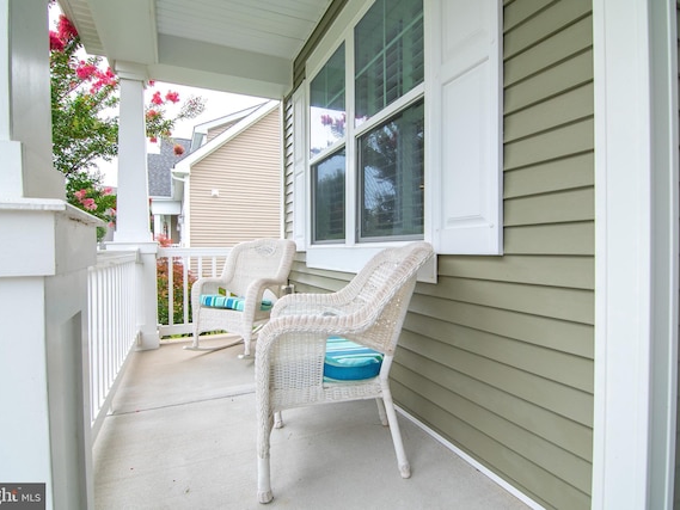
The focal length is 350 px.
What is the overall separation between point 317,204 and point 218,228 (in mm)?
5656

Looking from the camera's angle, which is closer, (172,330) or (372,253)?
(372,253)

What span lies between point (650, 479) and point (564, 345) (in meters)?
0.40

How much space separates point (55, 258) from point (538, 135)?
142cm

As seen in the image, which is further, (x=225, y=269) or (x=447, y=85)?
(x=225, y=269)

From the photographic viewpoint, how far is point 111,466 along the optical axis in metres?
1.60

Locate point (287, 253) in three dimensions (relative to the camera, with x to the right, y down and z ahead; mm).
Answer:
(-490, -11, 3317)

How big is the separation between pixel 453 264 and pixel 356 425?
1.05m

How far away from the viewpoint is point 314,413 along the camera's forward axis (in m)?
2.10

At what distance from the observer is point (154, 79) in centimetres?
369

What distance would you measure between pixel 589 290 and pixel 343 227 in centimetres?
202

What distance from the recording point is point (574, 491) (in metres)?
1.16

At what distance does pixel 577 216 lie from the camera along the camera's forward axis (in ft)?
3.72

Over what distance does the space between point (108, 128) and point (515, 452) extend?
421cm

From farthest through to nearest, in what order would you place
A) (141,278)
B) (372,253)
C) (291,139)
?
1. (291,139)
2. (141,278)
3. (372,253)

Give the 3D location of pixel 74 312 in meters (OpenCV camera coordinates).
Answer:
(-0.58, 0.13, 0.78)

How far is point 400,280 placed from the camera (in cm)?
148

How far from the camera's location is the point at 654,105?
0.96 m

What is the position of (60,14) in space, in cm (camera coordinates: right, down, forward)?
(-247, -213, 316)

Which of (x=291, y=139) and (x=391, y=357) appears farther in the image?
(x=291, y=139)

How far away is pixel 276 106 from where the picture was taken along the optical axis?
8816 mm

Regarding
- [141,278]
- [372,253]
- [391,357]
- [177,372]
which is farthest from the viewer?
[141,278]

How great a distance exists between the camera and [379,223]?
7.77ft
